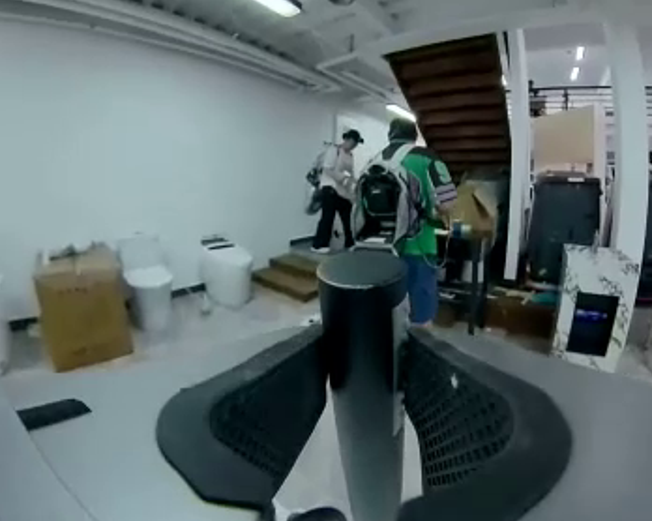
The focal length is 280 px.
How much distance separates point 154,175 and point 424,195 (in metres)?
2.505

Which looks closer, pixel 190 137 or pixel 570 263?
pixel 570 263

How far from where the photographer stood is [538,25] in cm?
142.4

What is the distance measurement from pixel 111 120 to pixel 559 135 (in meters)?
4.936

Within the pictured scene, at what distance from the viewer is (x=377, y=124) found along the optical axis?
509.4cm

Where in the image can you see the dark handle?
(362,370)

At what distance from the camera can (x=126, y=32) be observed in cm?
177.0

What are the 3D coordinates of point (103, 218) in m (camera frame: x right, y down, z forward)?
(-1.995, -0.278, 2.253)

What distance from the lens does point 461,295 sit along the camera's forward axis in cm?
213.9

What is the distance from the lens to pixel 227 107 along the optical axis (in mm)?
2859

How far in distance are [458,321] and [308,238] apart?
2.567 m

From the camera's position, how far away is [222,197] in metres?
3.116

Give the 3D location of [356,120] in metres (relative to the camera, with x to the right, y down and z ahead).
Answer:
(0.522, -2.483, 4.633)

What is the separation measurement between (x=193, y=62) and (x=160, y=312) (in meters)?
2.447

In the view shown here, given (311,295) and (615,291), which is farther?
(311,295)

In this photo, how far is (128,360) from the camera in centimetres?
186.2

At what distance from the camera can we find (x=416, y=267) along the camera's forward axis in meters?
1.469

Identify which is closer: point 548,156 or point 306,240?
point 548,156
